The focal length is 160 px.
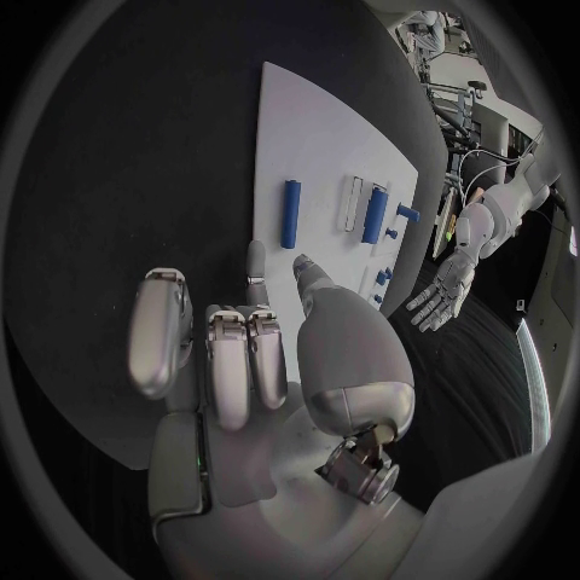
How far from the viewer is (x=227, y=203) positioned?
0.12 m

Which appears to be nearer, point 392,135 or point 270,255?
point 270,255

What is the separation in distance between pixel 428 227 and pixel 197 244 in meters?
0.77

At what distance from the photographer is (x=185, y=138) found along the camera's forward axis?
8.6cm

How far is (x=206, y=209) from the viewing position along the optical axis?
118mm

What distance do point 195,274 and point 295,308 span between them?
0.13 metres

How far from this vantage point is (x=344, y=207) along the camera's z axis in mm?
190

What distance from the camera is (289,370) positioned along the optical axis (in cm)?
26.8

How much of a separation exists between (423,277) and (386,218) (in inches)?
84.44

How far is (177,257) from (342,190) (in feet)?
0.62

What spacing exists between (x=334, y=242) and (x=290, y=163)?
4.06 inches

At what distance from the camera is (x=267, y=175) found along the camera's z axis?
0.418 feet

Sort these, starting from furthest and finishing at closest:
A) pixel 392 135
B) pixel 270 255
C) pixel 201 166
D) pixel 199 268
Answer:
pixel 392 135, pixel 270 255, pixel 199 268, pixel 201 166

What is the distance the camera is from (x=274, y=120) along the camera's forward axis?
10.9 cm

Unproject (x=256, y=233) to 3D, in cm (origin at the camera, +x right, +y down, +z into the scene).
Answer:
(-2.7, -4.2, 14.5)

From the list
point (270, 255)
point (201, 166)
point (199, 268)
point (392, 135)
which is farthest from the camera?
point (392, 135)

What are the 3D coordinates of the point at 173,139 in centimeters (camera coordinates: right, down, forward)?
(-8.3, -8.8, 8.2)

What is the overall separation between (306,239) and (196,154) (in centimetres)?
12.9

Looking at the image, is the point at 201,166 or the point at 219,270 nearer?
the point at 201,166

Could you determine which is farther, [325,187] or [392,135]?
[392,135]

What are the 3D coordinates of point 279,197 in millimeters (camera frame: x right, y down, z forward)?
(-6, -69, 142)

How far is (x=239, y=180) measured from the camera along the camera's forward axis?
0.401 feet

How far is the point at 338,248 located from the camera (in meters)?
0.21
